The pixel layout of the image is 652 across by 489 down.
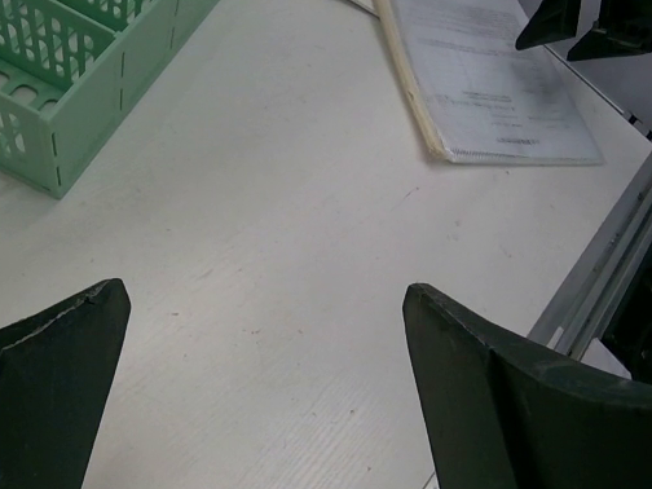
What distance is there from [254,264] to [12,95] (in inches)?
8.76

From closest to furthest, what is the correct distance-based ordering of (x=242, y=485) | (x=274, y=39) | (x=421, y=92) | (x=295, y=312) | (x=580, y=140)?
(x=242, y=485)
(x=295, y=312)
(x=274, y=39)
(x=421, y=92)
(x=580, y=140)

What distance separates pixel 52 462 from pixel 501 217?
0.46 metres

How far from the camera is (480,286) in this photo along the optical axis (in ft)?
1.48

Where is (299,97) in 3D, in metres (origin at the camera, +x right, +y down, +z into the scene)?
(-0.025, -0.136, 0.467)

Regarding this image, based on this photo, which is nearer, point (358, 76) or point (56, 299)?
point (56, 299)

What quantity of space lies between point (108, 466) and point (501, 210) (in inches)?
15.68

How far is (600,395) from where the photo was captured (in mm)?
70

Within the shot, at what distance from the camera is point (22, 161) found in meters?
0.31

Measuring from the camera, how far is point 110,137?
0.38 metres

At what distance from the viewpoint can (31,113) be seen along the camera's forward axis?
0.27 metres

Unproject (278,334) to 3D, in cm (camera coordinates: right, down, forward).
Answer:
(-3.4, 6.4, 36.1)

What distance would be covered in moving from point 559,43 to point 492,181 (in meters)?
0.28

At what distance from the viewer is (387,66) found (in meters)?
0.53

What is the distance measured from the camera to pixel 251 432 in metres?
0.33

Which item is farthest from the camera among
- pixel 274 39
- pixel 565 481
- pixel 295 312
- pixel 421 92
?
pixel 421 92

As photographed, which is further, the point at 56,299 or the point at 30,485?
the point at 56,299

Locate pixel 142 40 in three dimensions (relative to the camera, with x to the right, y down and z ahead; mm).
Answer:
(-131, -147, 351)

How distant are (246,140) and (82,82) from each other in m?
0.16

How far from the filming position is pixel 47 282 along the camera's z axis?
31.5cm

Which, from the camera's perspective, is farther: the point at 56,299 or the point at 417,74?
the point at 417,74

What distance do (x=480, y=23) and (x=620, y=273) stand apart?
0.33m

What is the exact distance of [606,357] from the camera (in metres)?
0.46
